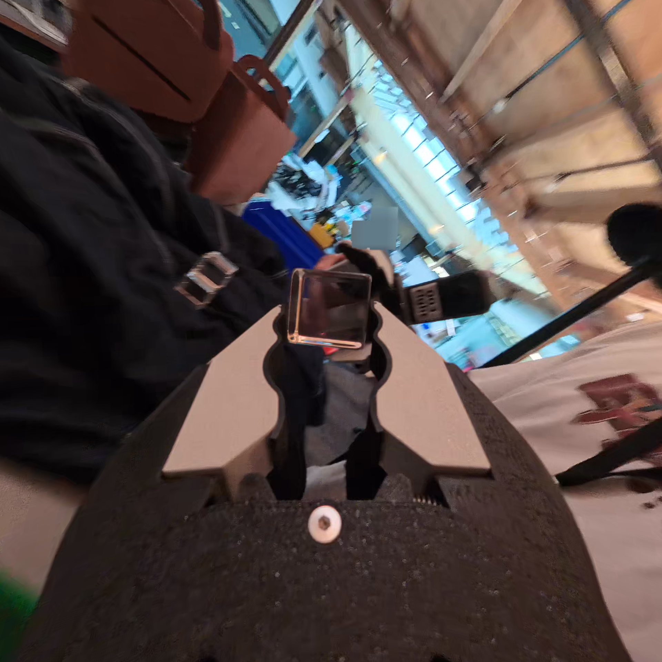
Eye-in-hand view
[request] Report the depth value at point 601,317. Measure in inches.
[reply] Close to 184.4 inches.
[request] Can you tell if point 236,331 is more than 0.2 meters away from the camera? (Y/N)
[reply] Y
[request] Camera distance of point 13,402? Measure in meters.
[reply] It's roughly 0.197 meters from the lens.
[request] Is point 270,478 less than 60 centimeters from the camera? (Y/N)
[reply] Y
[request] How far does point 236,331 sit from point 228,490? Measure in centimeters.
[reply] roughly 33.2 centimeters
